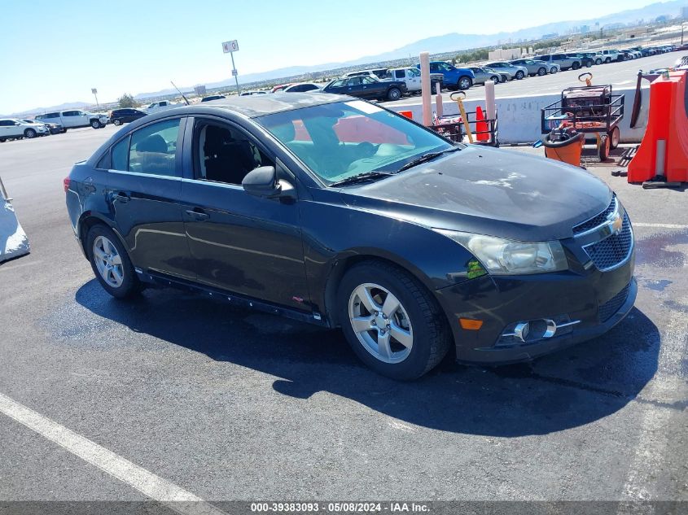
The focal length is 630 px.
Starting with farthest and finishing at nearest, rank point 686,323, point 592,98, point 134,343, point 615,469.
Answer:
point 592,98, point 134,343, point 686,323, point 615,469

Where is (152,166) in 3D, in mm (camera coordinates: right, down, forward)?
(-1566, -746, 5129)

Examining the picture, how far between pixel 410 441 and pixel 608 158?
808cm

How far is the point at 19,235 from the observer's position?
8.27 m

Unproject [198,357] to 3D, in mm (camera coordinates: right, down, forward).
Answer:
(-1074, 738, 4617)

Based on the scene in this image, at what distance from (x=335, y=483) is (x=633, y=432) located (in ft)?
4.99

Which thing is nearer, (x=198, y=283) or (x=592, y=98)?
(x=198, y=283)

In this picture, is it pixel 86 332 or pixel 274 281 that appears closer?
pixel 274 281

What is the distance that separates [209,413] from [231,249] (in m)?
1.21

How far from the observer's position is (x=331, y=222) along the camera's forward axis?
387 cm

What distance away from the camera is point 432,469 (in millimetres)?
3062

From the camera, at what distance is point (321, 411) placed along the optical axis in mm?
3711

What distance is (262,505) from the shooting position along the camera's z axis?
9.68 feet

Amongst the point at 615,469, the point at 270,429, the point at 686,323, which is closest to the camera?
the point at 615,469

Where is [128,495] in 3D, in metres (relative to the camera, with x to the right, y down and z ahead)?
(-1.07, 1.19, 3.12)

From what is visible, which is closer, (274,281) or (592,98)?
(274,281)

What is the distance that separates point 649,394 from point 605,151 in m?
7.28

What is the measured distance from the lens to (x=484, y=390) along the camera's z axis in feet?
12.2

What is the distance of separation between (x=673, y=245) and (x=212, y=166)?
4.21 meters

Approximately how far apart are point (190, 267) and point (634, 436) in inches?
130

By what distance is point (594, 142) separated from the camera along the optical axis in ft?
33.5

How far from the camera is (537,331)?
3.48 metres

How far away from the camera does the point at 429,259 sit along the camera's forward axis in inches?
137
